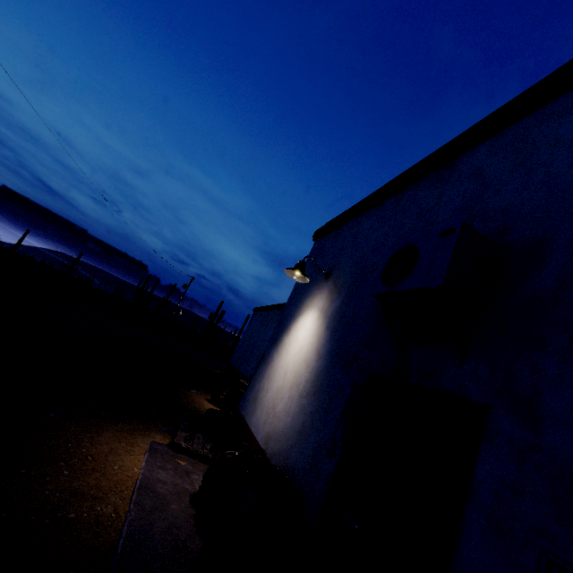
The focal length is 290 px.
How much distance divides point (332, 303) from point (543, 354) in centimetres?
277

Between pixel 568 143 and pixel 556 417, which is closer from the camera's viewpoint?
pixel 556 417

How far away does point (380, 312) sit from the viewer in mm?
3086

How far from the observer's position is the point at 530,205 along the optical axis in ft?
6.88

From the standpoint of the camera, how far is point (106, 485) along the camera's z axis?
309 cm

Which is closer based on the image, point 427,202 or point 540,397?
point 540,397

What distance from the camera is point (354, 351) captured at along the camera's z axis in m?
3.16

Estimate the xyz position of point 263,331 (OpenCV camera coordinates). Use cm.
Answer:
(-105, 207, 1312)

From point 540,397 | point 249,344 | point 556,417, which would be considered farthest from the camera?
point 249,344

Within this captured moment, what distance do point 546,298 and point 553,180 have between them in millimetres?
960

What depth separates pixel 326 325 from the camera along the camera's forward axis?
13.4ft

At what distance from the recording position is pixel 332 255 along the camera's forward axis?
5.25 m

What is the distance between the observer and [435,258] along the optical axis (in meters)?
2.07

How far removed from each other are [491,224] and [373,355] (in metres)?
1.52

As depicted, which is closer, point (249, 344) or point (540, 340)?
point (540, 340)

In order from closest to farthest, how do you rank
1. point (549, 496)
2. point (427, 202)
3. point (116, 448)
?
point (549, 496) → point (427, 202) → point (116, 448)

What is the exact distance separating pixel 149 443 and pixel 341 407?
10.8ft

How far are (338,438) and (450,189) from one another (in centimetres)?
279

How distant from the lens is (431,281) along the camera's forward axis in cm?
200

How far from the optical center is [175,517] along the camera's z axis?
3082 mm

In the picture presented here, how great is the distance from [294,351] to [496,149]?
3.57m

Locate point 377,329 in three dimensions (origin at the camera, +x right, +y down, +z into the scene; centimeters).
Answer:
(95, 45, 298)

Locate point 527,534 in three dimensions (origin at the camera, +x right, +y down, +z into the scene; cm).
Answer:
(108, 111, 128)
